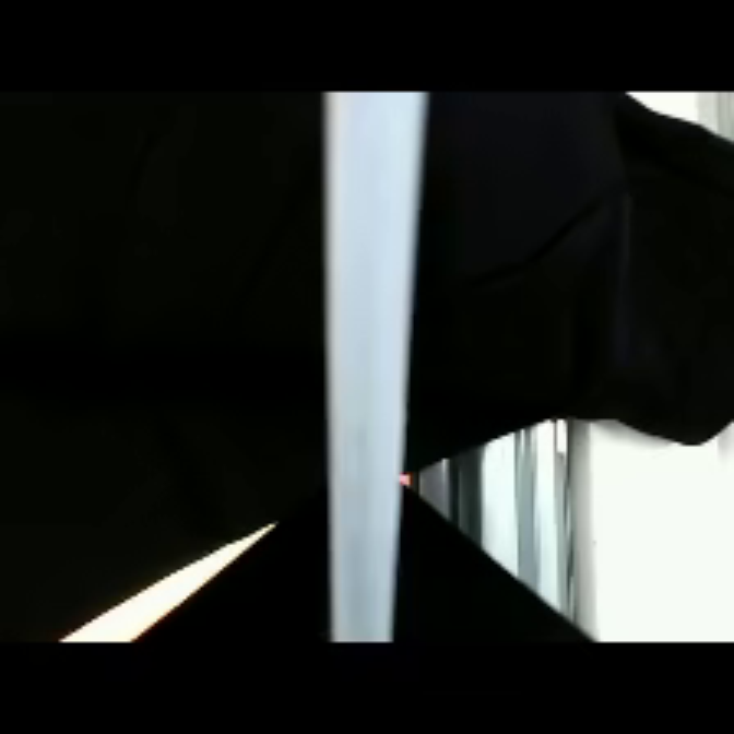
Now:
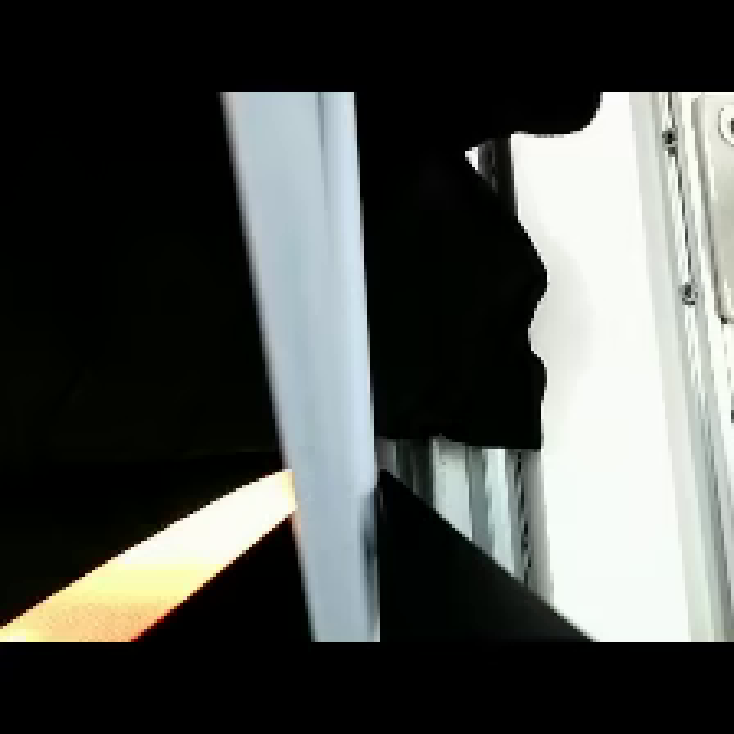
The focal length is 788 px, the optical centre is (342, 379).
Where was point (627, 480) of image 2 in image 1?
[677, 516]
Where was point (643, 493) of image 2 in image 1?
[693, 530]
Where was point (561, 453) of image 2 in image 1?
[613, 484]
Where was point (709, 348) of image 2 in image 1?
out of view
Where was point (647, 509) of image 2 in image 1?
[695, 547]
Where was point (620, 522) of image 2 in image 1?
[668, 559]
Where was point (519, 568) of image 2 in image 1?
[563, 598]
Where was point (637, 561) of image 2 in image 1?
[682, 600]
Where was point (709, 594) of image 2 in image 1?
out of view
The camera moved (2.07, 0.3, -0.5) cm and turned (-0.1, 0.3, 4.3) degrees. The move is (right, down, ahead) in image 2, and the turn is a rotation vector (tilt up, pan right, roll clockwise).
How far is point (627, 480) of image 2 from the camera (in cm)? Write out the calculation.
Match in image 1: (677, 516)
Lens distortion: small
With the camera's turn undone = (677, 516) rotated by (0.1, -0.3, -4.3) degrees = (681, 489)
Shift in x = 681 - 627 = 54 px
Pixels from centre = 681 - 342 = 339 px
Depth = (focal length * move right - pixels from centre * move ahead) / shift = (788 * 2.07 - 339 * (-0.5)) / 54 = (1631.16 - (-169.5)) / 54 = 1800.66 / 54 = 33.3 cm
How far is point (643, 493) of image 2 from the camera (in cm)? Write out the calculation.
Match in image 1: (693, 530)
Lens distortion: small
With the camera's turn undone = (693, 530) rotated by (0.1, -0.3, -4.3) degrees = (698, 502)
Shift in x = 698 - 643 = 55 px
Pixels from centre = 698 - 342 = 356 px
Depth = (focal length * move right - pixels from centre * move ahead) / shift = (788 * 2.07 - 356 * (-0.5)) / 55 = (1631.16 - (-178)) / 55 = 1809.16 / 55 = 32.9 cm
